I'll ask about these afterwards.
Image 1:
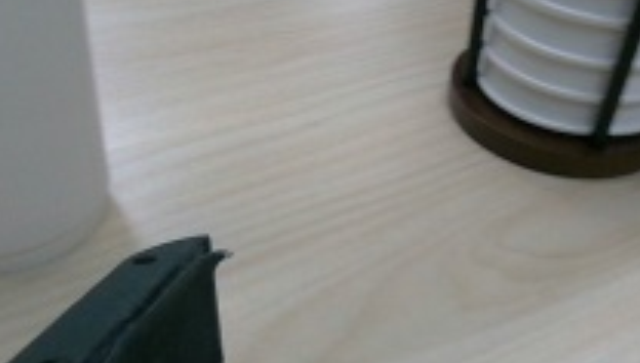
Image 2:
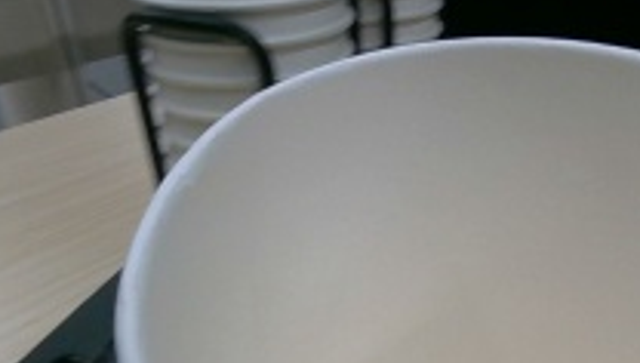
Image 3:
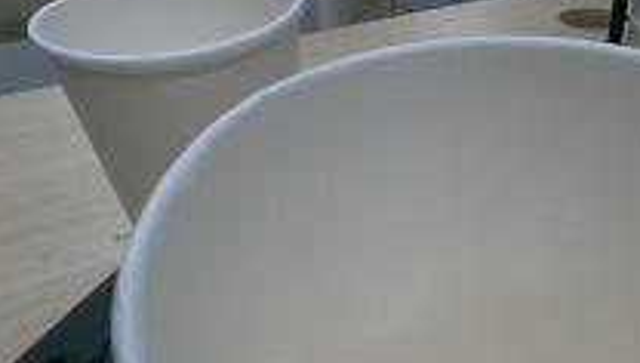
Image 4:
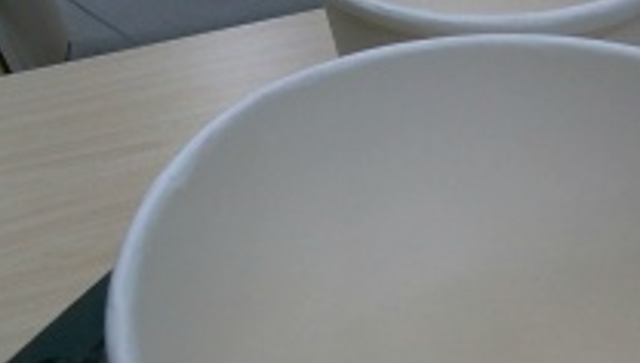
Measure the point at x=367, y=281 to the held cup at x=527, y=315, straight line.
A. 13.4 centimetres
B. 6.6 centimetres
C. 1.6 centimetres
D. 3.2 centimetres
D.
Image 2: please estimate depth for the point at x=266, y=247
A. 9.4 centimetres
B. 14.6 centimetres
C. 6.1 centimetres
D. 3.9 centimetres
A.
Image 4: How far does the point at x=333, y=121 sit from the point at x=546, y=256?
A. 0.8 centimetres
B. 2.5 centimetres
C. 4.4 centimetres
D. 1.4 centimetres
C.
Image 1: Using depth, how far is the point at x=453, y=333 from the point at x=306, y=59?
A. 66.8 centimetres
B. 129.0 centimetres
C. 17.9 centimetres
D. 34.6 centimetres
C.
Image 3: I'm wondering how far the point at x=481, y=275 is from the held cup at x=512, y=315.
1.1 centimetres
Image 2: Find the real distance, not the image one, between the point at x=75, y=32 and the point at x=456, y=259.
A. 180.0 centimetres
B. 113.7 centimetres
A.
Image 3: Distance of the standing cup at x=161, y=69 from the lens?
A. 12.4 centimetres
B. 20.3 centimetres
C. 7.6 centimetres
B.
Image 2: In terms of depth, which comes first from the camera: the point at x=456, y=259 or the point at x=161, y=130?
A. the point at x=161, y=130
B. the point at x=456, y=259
B.
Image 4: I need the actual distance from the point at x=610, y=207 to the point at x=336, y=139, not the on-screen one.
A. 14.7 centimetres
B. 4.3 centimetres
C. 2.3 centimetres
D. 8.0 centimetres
B.
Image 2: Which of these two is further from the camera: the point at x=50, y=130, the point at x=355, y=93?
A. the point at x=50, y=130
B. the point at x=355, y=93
A.
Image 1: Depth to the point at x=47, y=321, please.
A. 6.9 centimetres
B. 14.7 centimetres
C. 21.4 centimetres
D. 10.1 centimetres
C.
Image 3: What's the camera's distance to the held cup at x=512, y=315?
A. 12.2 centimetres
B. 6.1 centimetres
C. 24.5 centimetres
A.
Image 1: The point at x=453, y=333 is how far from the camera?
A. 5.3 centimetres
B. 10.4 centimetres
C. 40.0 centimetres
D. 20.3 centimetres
D.
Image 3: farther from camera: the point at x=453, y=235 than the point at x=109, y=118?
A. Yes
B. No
B.
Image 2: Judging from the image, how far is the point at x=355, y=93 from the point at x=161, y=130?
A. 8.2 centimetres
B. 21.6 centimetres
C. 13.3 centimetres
B.
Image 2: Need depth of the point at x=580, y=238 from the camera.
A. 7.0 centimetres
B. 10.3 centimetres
B.
